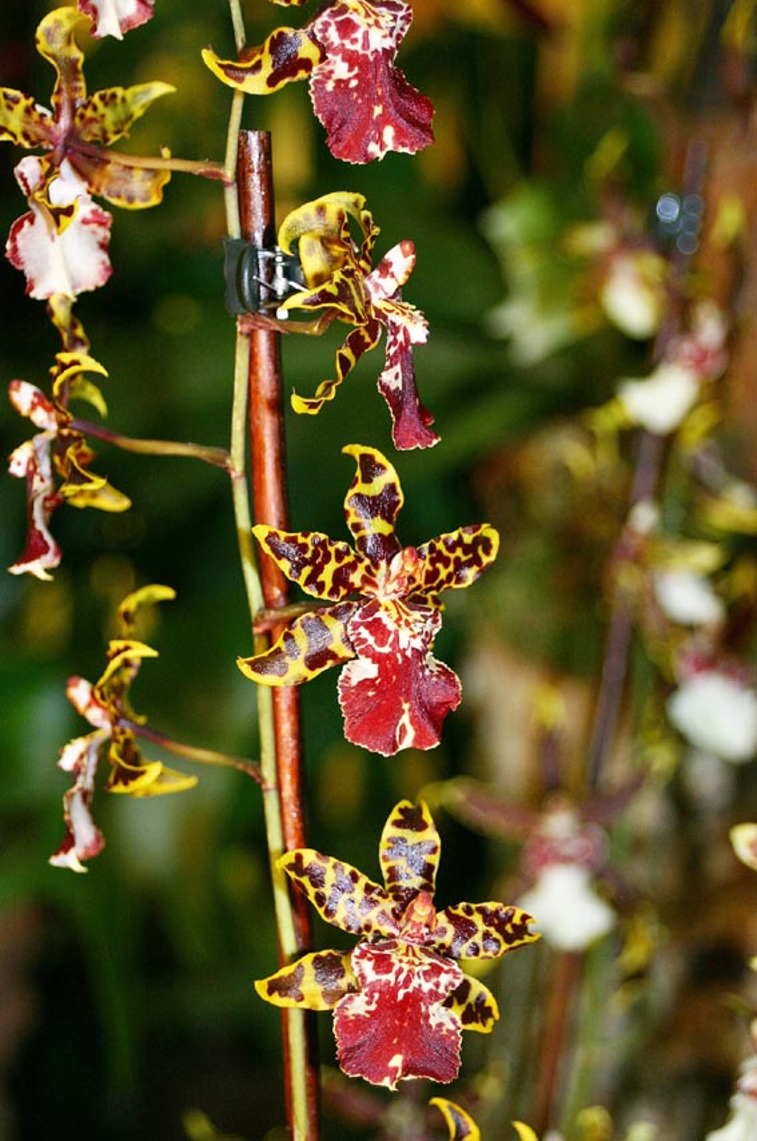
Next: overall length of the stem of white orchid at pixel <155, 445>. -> Around 3.2 centimetres
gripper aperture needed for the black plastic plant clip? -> Around 1.2 centimetres
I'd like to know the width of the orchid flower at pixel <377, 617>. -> Around 5.1 centimetres
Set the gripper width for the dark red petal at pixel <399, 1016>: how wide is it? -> Around 2.3 centimetres
